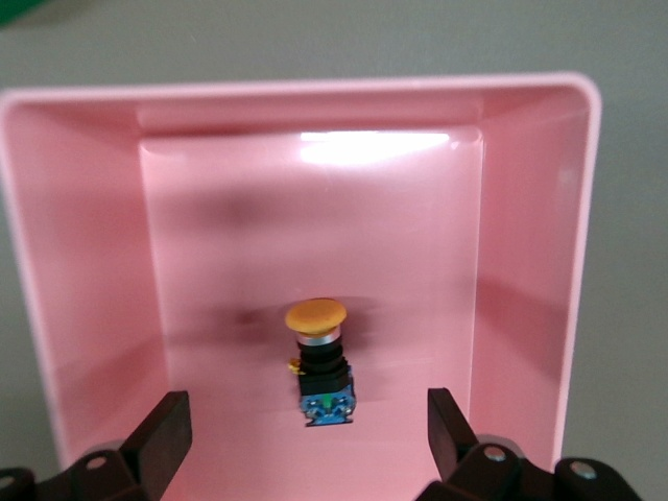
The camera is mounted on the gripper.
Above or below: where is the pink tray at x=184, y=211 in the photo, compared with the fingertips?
Above.
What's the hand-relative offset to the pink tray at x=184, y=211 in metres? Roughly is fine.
Left 0.09 metres, then up 0.07 metres, then forward 0.11 metres.
